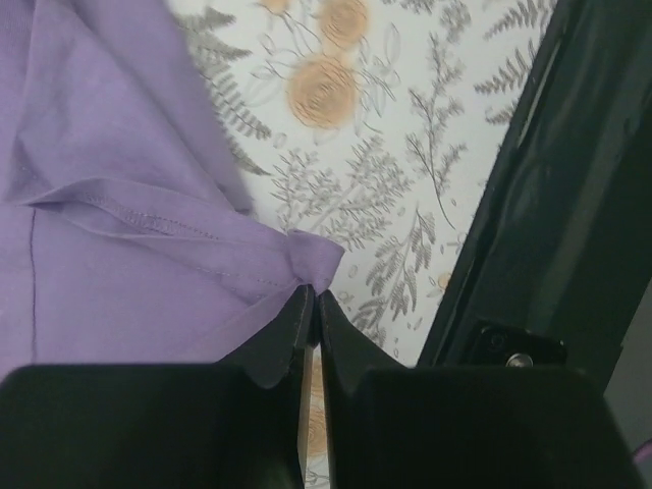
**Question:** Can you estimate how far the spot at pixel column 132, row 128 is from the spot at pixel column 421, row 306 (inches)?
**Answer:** 8 inches

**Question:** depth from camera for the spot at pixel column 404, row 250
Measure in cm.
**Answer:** 25 centimeters

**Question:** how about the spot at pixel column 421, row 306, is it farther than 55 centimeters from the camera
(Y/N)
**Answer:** N

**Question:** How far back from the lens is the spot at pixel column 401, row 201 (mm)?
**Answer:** 244 millimeters

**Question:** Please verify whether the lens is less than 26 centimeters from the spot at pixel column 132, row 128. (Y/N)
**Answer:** Y

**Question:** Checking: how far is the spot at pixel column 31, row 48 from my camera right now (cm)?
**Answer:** 20 centimeters

